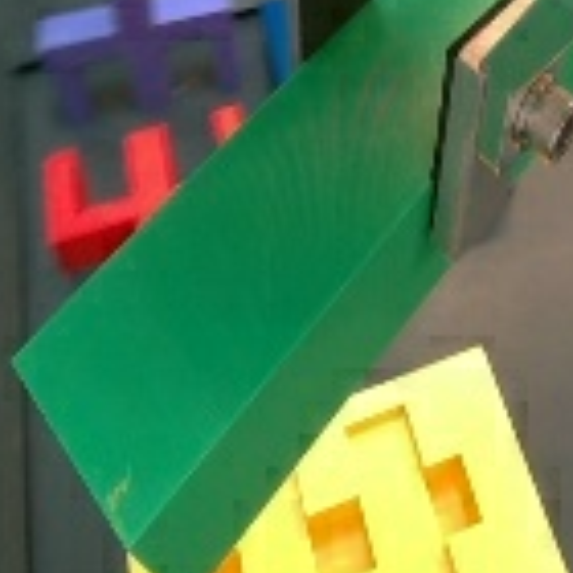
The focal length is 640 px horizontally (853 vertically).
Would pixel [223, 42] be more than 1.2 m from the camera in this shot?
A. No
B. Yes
A
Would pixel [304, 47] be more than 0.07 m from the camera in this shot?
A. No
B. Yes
B
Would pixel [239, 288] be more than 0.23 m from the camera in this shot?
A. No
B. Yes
A
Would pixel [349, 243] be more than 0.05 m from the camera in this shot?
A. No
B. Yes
B
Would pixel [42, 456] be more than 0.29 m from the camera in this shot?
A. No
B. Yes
B
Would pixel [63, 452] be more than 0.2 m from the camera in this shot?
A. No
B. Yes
B
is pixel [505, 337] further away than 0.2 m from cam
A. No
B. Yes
B
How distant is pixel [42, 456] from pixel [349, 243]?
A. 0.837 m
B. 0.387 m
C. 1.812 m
B
